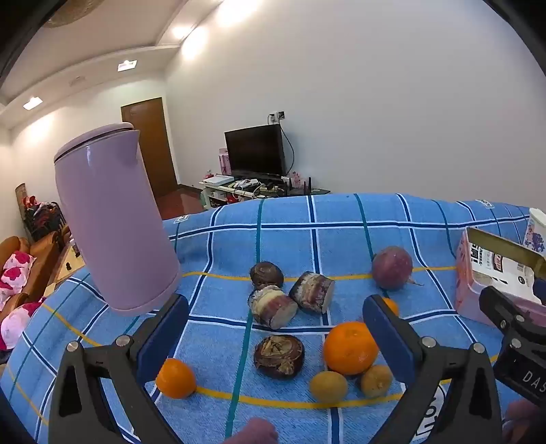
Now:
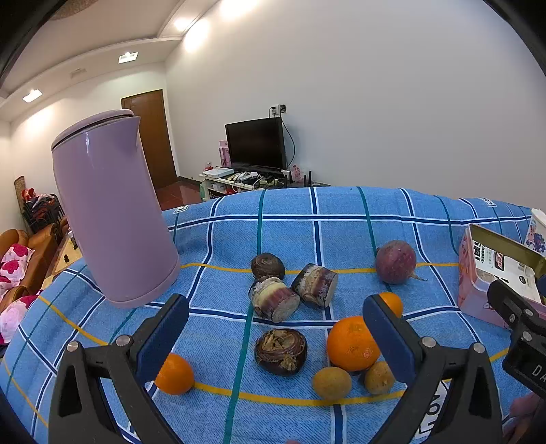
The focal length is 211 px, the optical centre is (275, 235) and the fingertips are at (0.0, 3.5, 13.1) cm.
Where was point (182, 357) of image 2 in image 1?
[184, 362]
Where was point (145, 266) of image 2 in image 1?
[147, 275]
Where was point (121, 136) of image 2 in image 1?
[122, 149]
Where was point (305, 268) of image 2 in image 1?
[303, 276]
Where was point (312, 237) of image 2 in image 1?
[310, 245]
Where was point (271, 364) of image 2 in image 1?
[269, 368]
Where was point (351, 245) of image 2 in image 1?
[349, 251]
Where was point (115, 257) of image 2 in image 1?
[118, 265]
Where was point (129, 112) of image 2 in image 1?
[129, 125]
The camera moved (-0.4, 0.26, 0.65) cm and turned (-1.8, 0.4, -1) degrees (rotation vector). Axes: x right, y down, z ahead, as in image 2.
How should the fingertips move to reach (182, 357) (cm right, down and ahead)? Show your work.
Same point in image 1: (184, 362)
Lens distortion: too large to triangulate
Depth: about 15.7 cm
Right of the camera: about -8.5 cm
Down from the camera: about 11.2 cm
Offset = (right, down, depth) - fingertips = (-8.5, 11.2, 15.7) - (0.0, 3.5, 13.1) = (-8.5, 7.7, 2.6) cm
Would closing now pinch that exact spot? no
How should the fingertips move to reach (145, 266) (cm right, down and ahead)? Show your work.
Same point in image 1: (147, 275)
Lens distortion: too large to triangulate
Depth: about 21.6 cm
Right of the camera: about -15.6 cm
Down from the camera: about 3.8 cm
Offset = (right, down, depth) - fingertips = (-15.6, 3.8, 21.6) - (0.0, 3.5, 13.1) = (-15.6, 0.3, 8.5) cm
Would closing now pinch that exact spot? no
